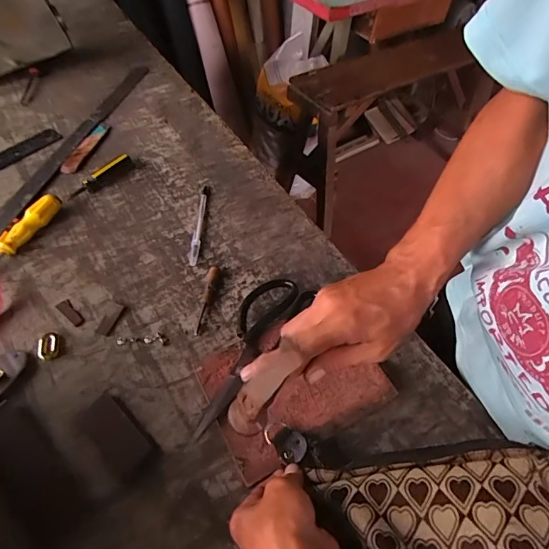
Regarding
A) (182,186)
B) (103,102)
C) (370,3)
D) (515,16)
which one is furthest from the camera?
(370,3)

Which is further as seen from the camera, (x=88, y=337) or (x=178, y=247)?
(x=178, y=247)

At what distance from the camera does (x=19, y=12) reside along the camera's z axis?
780 mm

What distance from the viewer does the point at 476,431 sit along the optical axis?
45.2 cm

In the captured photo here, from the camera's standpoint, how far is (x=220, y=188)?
0.666 m

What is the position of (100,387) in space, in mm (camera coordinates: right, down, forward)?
(-193, 125, 480)

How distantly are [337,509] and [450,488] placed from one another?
0.090 metres

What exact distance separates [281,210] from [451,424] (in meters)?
0.369

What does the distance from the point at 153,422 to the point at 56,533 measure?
4.78 inches

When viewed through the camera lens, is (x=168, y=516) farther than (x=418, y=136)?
No

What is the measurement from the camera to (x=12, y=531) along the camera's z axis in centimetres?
40.7

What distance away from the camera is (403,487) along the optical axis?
13.53 inches

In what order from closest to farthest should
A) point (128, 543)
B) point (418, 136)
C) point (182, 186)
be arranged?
point (128, 543) → point (182, 186) → point (418, 136)

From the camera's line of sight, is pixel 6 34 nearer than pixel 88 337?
No

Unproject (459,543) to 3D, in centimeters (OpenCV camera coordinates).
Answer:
(13.2, 19.1, 30.4)

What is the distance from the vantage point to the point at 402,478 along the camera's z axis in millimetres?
348

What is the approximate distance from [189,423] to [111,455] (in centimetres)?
8.0

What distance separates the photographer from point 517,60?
31.3 cm

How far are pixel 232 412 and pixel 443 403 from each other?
0.255 metres

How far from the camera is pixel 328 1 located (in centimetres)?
131.0

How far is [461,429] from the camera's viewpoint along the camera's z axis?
454mm

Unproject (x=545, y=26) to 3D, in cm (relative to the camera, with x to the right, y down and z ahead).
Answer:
(20.0, -18.3, 29.3)

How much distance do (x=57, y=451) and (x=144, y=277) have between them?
22.1 centimetres
